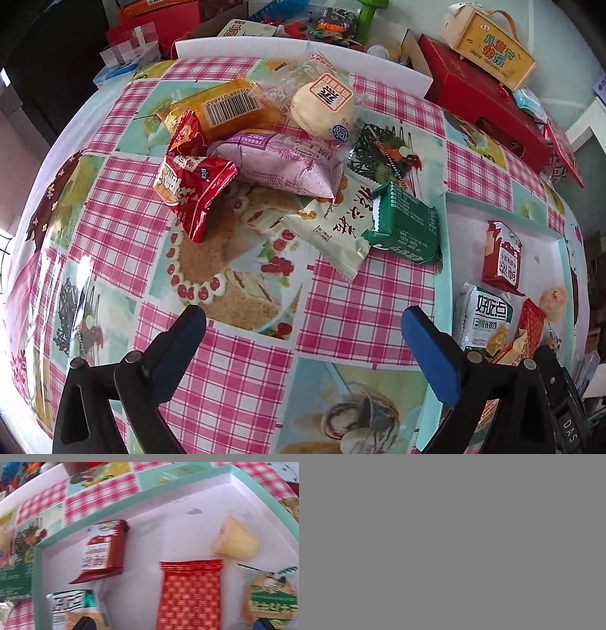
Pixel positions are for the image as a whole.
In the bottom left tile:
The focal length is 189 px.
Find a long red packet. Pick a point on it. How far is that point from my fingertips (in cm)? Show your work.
Where the fingertips would meet: at (174, 615), depth ≈ 12.9 cm
Long red packet: at (187, 623), depth ≈ 15.5 cm
Forward = object depth − fingertip depth = 15.5 − 12.9 = 2.6 cm
Right of the fingertips ≈ 1.1 cm
Down from the fingertips ≈ 1.5 cm
Distance = √(forward² + right² + down²) = √(2.6² + 1.1² + 1.5²) = 3.2 cm
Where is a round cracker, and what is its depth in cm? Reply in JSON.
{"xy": [271, 602], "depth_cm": 14.1}
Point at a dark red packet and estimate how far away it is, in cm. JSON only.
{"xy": [102, 552], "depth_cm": 18.5}
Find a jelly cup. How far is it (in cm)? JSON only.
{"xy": [233, 541], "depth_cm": 16.8}
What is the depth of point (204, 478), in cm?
23.3
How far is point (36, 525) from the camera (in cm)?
25.6
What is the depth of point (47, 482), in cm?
30.9
